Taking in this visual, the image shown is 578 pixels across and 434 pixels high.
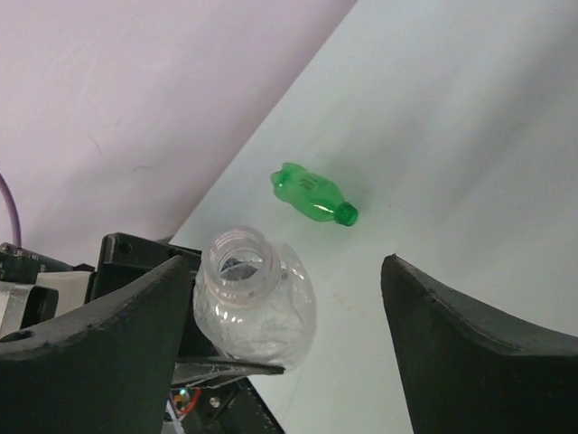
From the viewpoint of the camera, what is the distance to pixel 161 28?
64.9 centimetres

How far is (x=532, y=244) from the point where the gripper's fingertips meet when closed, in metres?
0.36

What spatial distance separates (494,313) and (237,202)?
65.0 cm

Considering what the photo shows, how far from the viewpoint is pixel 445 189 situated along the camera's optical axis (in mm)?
491

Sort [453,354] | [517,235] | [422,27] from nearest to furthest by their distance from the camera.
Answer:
[453,354] → [517,235] → [422,27]

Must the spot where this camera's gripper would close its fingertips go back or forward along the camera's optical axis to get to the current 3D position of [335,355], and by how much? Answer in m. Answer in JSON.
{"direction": "forward", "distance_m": 0.325}

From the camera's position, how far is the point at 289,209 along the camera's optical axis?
0.63m

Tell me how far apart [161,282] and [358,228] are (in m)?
0.44

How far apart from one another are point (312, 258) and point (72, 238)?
46.4 cm

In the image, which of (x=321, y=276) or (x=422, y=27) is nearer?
(x=321, y=276)

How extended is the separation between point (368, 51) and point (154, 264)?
0.60m

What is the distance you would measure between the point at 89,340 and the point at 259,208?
59.9 cm

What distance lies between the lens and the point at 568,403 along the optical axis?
53mm

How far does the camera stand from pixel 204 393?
1.808ft

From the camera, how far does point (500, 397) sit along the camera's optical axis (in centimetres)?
6.5

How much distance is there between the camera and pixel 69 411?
0.227 ft

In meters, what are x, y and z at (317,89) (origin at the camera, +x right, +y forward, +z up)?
(0.053, 0.734, 0.241)

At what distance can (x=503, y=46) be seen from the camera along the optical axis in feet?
1.77

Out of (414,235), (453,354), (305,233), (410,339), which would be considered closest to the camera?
(453,354)

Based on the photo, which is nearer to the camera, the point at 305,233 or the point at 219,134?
the point at 305,233

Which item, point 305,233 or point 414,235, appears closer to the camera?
point 414,235

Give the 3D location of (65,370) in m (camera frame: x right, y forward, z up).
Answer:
(-0.039, 0.067, -0.027)

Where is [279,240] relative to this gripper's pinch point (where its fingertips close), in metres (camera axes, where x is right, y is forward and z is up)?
(-0.013, 0.464, -0.018)

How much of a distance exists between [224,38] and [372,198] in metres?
0.42

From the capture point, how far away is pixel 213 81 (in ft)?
2.42

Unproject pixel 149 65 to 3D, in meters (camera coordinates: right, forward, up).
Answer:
(-0.241, 0.665, 0.260)

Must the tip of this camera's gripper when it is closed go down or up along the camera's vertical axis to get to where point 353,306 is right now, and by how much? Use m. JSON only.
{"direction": "down", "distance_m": 0.094}
